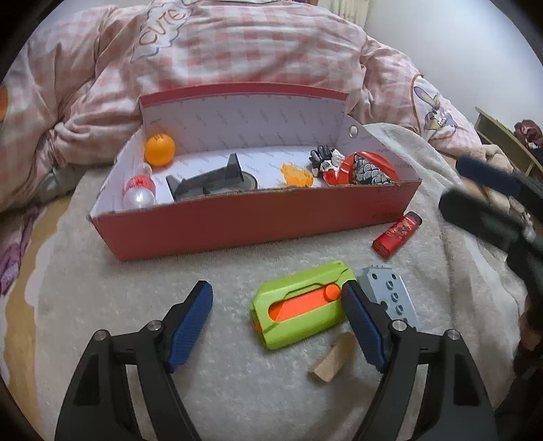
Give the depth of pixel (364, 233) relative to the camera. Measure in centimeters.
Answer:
Approximately 17.7 cm.
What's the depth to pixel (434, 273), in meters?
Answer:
Approximately 0.151 m.
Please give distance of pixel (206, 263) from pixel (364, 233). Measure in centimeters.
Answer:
Approximately 13.6 cm.
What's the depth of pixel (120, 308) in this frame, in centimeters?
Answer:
Approximately 10.7 cm.
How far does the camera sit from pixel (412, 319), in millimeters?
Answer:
Approximately 112 mm.
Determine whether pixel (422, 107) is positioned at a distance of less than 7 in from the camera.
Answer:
No.
